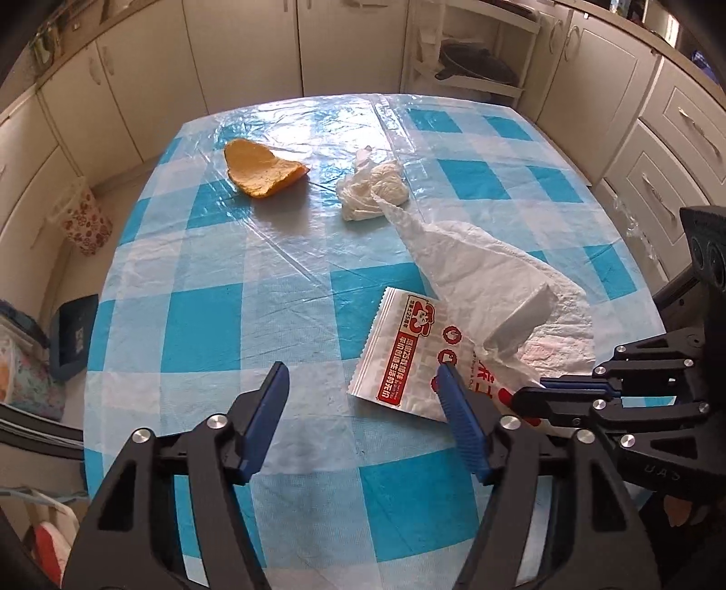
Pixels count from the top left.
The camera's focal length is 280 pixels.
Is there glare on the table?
Yes, light reflects off the shiny cover near its far edge.
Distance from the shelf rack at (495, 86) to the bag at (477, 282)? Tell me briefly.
~93 cm
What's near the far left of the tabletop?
A piece of orange peel
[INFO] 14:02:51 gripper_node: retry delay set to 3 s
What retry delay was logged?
The logged retry delay was 3 s.
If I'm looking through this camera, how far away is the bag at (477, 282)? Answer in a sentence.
The bag at (477, 282) sits about 12 cm away.
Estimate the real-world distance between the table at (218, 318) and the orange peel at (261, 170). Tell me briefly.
Around 13 cm, point to point.
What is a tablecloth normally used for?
Covering and protecting a table
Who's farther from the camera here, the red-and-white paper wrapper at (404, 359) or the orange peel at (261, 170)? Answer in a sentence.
My answer is the orange peel.
